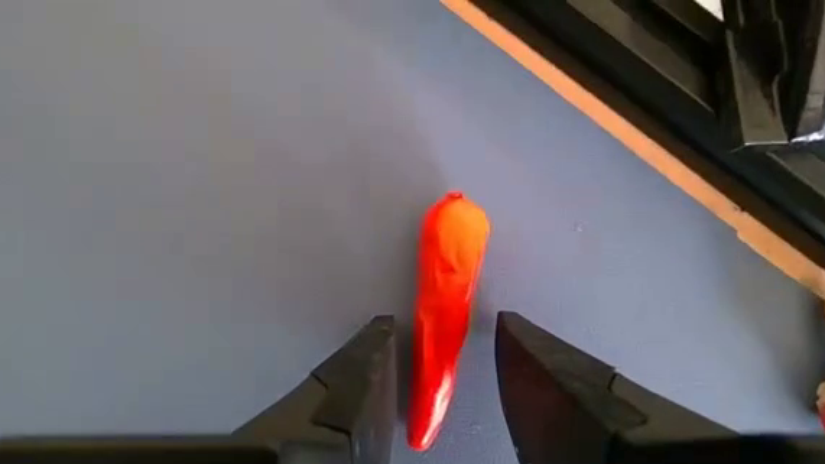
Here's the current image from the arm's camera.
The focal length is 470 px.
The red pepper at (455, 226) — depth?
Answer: Roughly 4.1 inches
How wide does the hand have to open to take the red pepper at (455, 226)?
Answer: Roughly 0.5 inches
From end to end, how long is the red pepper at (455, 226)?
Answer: Roughly 2.3 inches
